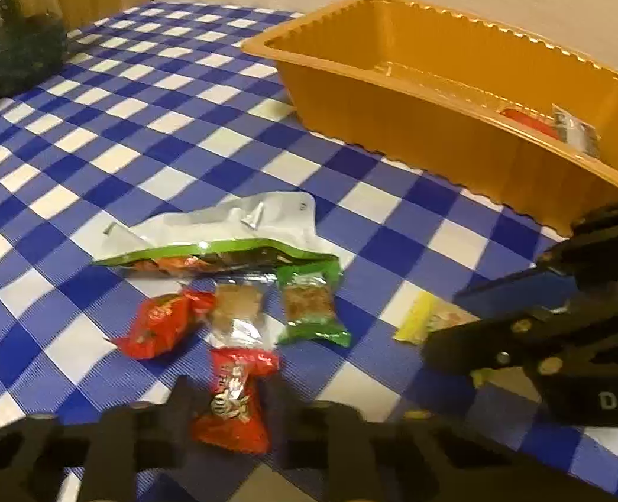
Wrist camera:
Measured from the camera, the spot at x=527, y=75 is 33.1 centimetres away.
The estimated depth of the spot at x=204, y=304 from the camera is 17.8 centimetres.
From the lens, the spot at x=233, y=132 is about 30.0 centimetres away.
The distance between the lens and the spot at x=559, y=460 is 14.6 centimetres.
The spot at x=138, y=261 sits 18.7 centimetres from the camera.
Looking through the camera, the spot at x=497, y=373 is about 17.5 centimetres away.
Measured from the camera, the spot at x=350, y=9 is 33.4 centimetres away.
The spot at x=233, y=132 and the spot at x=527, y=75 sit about 25.9 centimetres from each other.
